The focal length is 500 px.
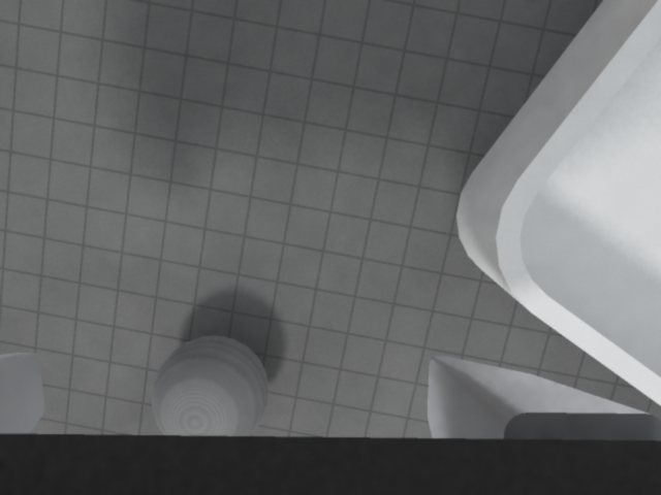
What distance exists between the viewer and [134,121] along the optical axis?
0.637ft

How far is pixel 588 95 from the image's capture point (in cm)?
13.6

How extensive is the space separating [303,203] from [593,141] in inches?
4.37

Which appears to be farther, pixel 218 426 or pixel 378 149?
pixel 378 149

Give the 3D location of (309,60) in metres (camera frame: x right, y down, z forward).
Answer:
(-0.008, -0.070, 0.188)

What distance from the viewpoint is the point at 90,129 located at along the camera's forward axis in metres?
0.20

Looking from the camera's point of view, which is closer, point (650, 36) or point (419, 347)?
point (650, 36)

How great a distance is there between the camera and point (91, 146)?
0.645 feet

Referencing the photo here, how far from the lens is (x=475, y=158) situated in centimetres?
19.2

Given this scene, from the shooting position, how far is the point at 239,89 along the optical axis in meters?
0.19

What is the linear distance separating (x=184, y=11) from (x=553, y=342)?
193 mm

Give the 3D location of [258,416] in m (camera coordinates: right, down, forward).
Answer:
(-0.026, 0.061, 0.182)

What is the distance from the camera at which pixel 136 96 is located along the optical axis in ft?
0.63

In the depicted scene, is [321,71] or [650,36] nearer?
[650,36]

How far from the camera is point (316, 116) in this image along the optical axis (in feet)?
0.63

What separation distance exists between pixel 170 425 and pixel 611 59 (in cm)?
17.5

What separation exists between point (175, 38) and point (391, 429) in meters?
0.18
